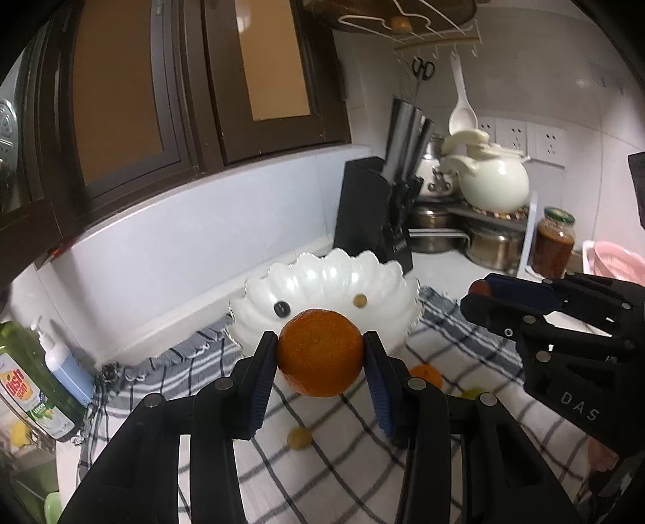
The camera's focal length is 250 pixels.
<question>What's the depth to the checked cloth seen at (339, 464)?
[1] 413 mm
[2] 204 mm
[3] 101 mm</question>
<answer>2</answer>
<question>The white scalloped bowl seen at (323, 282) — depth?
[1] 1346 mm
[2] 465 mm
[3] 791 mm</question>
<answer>2</answer>
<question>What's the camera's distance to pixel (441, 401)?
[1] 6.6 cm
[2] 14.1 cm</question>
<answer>1</answer>
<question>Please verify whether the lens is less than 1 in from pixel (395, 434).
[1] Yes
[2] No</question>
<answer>2</answer>
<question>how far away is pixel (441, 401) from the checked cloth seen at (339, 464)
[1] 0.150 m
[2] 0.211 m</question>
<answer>2</answer>
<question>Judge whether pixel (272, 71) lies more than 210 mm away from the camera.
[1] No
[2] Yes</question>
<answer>2</answer>
